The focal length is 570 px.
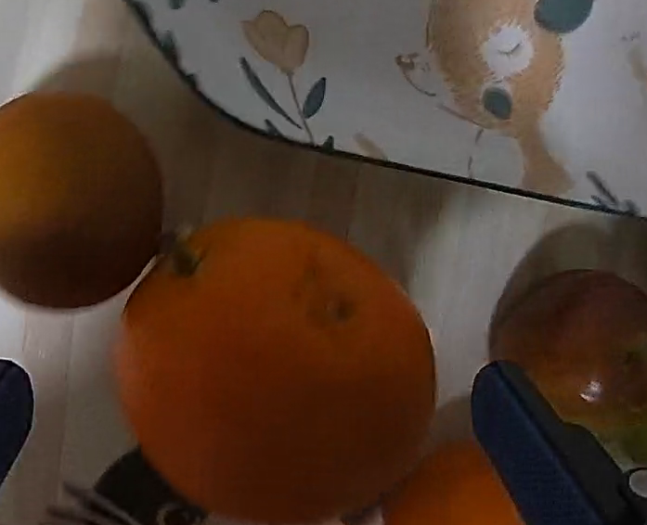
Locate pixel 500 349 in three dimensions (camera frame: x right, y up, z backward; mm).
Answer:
(62, -31, -192)

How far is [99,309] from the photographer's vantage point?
16.1cm

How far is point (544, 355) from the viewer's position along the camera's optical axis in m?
0.17

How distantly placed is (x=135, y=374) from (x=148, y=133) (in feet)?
0.24

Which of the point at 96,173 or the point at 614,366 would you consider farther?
the point at 614,366

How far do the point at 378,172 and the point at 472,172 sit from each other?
0.108 ft

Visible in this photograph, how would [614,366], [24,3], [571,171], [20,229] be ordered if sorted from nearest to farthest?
1. [20,229]
2. [24,3]
3. [614,366]
4. [571,171]

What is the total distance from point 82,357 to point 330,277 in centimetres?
8.7

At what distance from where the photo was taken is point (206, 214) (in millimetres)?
168

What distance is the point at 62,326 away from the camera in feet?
0.52

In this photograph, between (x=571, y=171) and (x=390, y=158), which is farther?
(x=571, y=171)

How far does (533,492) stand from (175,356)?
0.247 feet

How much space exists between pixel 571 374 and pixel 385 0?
0.13 meters

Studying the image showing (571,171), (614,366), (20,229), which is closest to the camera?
(20,229)

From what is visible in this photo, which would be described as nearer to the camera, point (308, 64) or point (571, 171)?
point (308, 64)

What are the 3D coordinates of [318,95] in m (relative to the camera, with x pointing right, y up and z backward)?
(-0.001, 0.048, -0.159)

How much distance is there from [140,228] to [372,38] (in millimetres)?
97

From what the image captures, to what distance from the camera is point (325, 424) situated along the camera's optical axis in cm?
11.8

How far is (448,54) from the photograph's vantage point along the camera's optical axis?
17.9 centimetres

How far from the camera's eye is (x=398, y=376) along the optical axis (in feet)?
0.41

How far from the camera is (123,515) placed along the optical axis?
0.17 metres

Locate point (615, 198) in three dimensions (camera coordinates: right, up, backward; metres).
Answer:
(0.110, 0.021, -0.192)

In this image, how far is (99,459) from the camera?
0.551ft
